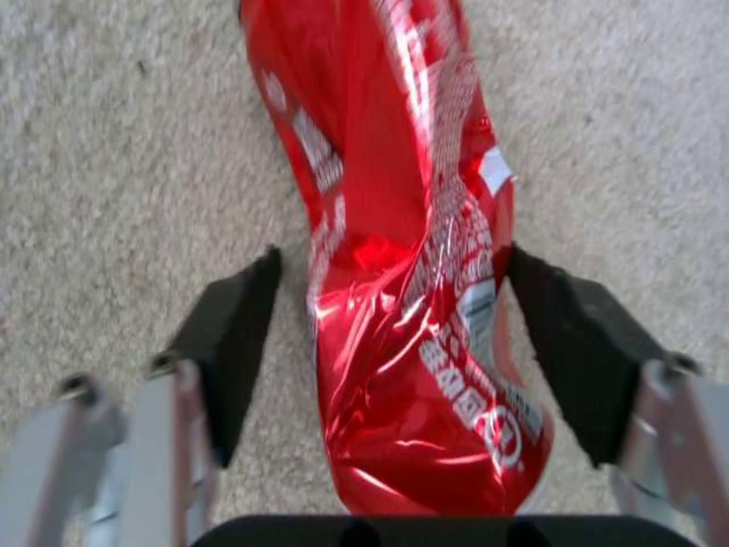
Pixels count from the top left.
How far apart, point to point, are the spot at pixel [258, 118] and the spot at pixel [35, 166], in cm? 7 cm
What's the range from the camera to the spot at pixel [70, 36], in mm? 117 mm
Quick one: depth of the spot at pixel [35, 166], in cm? 11 cm
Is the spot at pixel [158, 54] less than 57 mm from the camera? no
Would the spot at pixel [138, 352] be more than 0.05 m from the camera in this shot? yes
